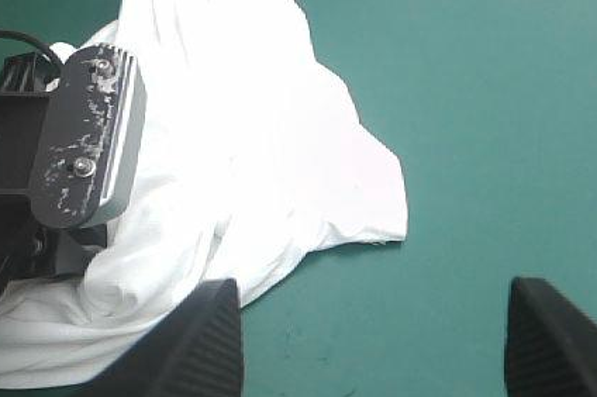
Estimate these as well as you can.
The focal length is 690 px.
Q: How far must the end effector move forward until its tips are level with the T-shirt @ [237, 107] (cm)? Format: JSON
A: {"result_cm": 33.7}
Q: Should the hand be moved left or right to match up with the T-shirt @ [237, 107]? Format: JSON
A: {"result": "left"}
